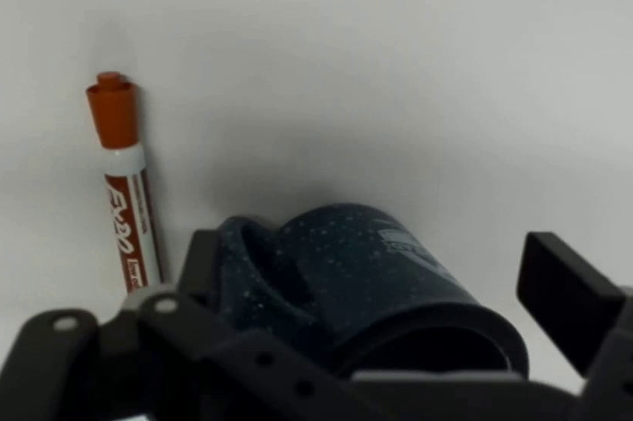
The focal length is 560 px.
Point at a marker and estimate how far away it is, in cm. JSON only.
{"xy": [112, 92], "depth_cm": 19.5}
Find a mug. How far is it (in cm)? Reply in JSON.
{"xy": [336, 282], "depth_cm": 19.6}
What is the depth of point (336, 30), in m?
0.225
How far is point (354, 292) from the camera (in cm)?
18.8
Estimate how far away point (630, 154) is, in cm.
29.1
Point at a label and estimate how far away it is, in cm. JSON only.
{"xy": [126, 187], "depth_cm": 20.8}
